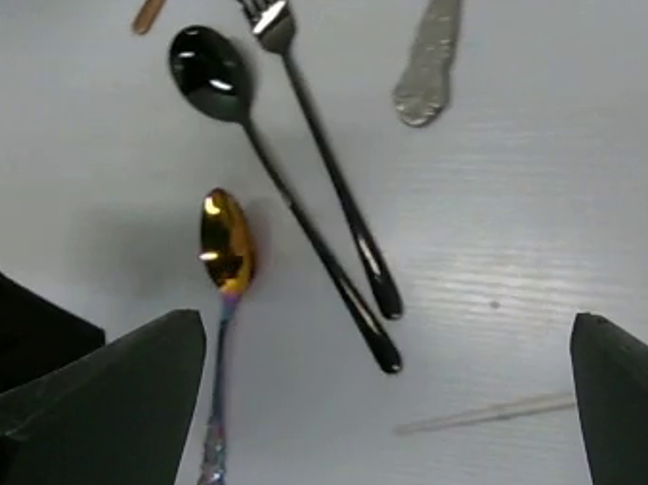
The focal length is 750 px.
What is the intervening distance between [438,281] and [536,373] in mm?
58

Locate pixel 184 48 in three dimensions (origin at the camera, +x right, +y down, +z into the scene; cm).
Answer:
(-7.0, -9.8, 38.9)

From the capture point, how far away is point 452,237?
32.9cm

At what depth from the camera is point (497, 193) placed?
321mm

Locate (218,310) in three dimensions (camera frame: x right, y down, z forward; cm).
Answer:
(-5.2, 3.4, 38.7)

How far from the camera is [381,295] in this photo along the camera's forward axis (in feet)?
1.119

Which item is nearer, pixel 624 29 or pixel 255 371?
pixel 624 29

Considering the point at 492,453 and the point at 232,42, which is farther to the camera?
the point at 232,42

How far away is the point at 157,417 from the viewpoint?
0.131 meters

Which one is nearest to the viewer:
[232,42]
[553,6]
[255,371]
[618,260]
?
[618,260]

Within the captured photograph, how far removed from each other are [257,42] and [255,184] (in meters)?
0.075

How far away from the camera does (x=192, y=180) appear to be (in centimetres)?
40.7

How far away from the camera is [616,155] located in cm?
29.8

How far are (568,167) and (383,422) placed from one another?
0.455 ft

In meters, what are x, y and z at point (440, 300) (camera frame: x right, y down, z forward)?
(0.052, 0.026, 0.329)

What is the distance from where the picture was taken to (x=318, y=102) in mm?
373

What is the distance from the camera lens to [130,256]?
42.1 cm

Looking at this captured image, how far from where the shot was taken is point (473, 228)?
325 millimetres

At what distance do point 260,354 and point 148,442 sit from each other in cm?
24.7

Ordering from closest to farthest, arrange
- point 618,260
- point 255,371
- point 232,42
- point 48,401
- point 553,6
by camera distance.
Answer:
point 48,401
point 618,260
point 553,6
point 255,371
point 232,42

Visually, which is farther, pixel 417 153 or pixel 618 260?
pixel 417 153

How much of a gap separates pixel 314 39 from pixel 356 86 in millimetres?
37

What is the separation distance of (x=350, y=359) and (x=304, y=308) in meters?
0.035
